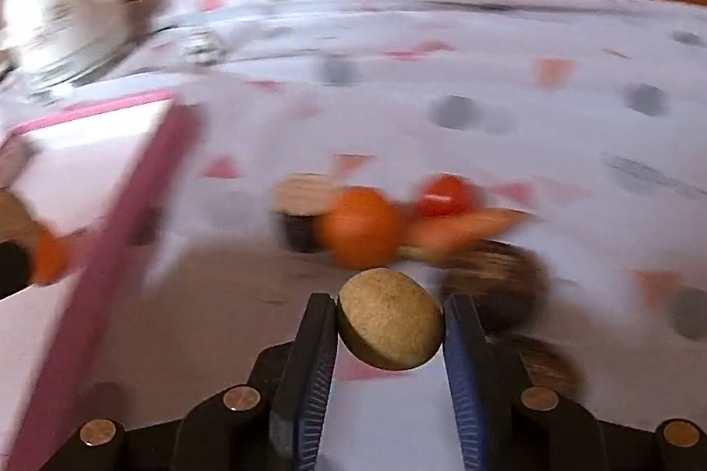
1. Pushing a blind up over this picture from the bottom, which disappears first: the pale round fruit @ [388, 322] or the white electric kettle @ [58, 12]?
the pale round fruit
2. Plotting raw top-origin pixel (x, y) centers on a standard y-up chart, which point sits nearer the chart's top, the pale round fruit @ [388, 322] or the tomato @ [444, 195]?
the pale round fruit
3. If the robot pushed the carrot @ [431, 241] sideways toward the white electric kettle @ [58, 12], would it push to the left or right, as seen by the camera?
left
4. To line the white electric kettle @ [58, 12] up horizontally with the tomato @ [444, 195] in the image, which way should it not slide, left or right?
left
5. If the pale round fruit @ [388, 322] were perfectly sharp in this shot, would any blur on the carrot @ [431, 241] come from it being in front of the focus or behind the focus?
behind the focus
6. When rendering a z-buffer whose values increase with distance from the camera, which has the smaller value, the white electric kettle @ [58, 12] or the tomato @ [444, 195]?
the tomato
